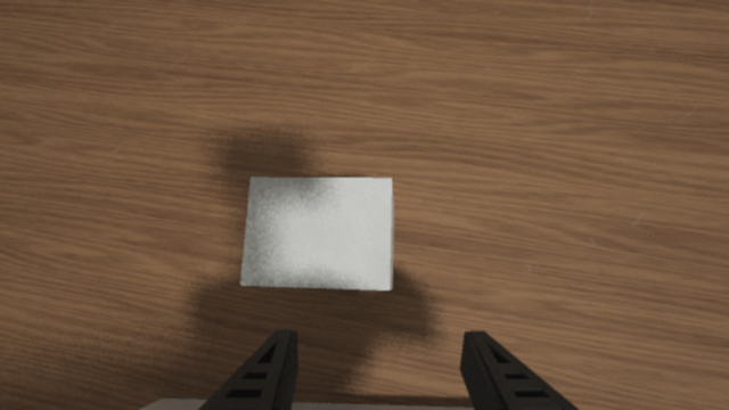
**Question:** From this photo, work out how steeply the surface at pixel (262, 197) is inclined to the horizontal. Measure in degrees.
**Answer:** 0

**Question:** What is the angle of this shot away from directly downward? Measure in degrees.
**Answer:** 13

